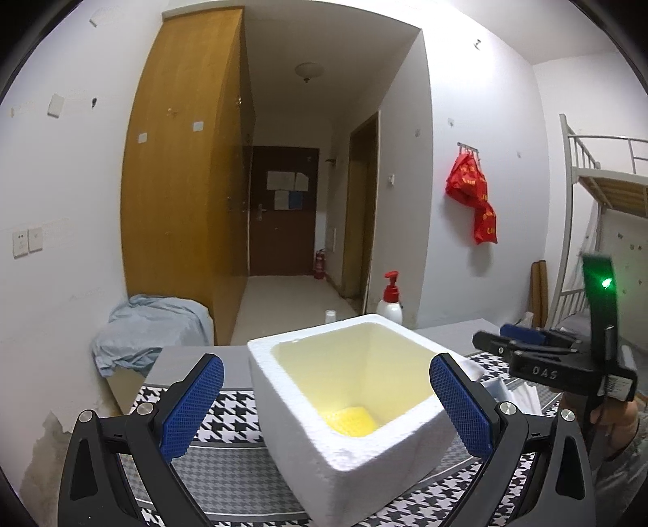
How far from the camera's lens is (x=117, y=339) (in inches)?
32.67

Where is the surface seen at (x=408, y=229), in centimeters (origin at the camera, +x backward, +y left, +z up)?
(-163.1, -56.8, 36.5)

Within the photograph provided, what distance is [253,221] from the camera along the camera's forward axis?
3631 mm

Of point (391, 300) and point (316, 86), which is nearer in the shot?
point (391, 300)

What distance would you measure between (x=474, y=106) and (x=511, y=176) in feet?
2.062

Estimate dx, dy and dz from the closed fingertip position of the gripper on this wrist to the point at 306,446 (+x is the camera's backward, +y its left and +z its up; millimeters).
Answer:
(-7, 12, -72)

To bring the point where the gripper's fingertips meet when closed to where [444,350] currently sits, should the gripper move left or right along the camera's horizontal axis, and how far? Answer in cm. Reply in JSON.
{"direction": "right", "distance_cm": 12.6}

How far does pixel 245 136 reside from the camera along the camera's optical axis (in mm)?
2371

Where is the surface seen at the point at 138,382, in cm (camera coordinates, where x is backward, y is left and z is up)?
(-82.5, 85.0, -45.1)

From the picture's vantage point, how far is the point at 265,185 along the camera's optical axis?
3.523 meters

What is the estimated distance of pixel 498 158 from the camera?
136.6 cm

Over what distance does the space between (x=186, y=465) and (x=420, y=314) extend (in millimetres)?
1545

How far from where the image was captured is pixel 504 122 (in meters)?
1.293

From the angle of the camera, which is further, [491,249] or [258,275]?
[258,275]

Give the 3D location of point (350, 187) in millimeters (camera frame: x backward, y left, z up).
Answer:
(-2733, -283, 1094)

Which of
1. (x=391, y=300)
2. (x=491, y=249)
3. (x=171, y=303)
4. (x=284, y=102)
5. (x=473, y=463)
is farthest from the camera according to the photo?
(x=284, y=102)

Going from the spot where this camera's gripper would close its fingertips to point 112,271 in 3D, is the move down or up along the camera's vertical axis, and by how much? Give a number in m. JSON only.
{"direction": "up", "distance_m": 0.093}

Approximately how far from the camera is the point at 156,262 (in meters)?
1.188

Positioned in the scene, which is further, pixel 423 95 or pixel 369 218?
pixel 369 218

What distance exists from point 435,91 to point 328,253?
2.763 metres

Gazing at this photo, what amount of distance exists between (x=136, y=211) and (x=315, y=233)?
9.800ft

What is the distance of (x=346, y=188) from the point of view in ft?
9.177

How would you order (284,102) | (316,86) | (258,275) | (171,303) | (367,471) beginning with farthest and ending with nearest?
(258,275) → (284,102) → (316,86) → (171,303) → (367,471)

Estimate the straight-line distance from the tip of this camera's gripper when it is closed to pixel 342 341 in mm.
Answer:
163

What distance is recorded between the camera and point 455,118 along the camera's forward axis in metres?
1.220

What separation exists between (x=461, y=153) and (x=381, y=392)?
1624mm

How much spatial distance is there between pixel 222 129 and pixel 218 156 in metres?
0.195
